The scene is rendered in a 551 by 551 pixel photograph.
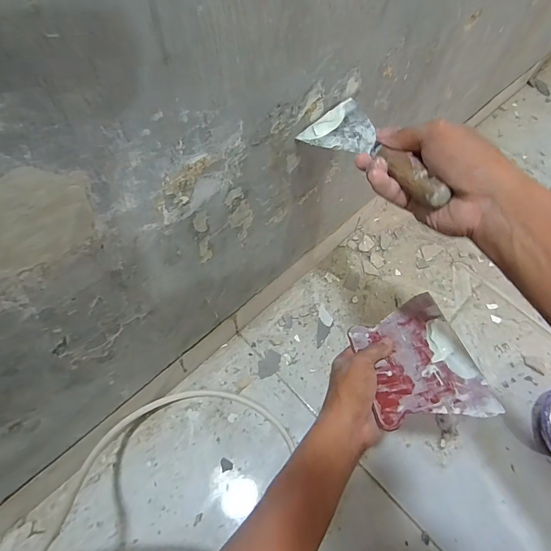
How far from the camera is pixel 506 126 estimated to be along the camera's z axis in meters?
0.932

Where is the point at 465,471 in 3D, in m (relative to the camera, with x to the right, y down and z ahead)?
(0.286, 0.285, 0.573)

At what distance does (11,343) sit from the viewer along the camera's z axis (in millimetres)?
322

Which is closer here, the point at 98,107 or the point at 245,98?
the point at 98,107

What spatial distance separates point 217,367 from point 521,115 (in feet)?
3.433

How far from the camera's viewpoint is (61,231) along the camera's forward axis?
0.893ft

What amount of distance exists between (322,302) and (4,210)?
1.724 ft

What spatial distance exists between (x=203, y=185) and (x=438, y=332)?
317 mm

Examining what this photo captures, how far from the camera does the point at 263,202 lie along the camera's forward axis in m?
0.423

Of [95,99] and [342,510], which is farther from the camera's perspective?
[342,510]

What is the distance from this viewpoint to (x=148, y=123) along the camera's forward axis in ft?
0.826

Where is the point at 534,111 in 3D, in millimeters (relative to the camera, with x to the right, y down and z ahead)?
(762, -479, 959)

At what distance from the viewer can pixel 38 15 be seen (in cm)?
17.2

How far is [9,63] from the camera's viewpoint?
17.9 cm

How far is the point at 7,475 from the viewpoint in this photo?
0.469m

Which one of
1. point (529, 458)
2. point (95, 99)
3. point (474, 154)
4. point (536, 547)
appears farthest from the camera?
point (529, 458)

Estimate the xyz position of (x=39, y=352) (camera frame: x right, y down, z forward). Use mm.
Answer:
(-187, 57, 353)

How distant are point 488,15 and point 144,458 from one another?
0.806m

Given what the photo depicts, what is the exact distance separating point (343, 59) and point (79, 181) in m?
0.251

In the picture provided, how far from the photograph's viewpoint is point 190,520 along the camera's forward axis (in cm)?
56.2

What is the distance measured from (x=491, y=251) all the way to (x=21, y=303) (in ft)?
1.094

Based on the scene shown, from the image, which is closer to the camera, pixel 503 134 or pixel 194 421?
pixel 194 421

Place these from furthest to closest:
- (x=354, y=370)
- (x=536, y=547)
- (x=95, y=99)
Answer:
(x=536, y=547) → (x=354, y=370) → (x=95, y=99)
